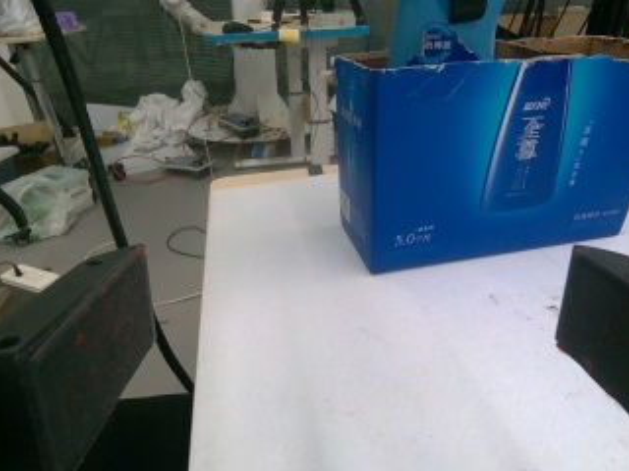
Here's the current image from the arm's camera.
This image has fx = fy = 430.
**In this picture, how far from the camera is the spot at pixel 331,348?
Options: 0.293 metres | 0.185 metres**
0.293 metres

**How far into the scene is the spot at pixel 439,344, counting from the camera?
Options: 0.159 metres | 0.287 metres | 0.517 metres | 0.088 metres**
0.287 metres

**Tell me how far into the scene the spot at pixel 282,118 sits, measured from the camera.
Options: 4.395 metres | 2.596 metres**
2.596 metres

